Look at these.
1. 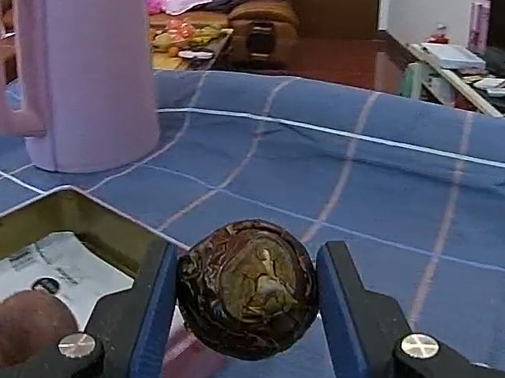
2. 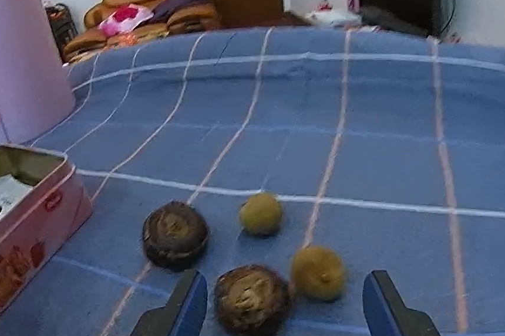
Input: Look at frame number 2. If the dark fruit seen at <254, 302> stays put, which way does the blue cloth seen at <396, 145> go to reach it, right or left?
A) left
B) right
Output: A) left
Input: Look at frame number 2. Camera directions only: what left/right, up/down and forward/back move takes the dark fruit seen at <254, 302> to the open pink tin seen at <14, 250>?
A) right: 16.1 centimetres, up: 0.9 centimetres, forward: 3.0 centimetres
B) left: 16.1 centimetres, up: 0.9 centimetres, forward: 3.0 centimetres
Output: B) left: 16.1 centimetres, up: 0.9 centimetres, forward: 3.0 centimetres
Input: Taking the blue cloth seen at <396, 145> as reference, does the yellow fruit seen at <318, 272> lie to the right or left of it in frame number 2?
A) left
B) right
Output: A) left
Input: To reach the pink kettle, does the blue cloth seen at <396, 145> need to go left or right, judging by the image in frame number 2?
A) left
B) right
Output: A) left
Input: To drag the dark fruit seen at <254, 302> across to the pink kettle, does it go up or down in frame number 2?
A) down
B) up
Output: B) up
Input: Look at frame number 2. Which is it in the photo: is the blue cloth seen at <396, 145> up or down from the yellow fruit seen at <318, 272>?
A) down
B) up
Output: B) up
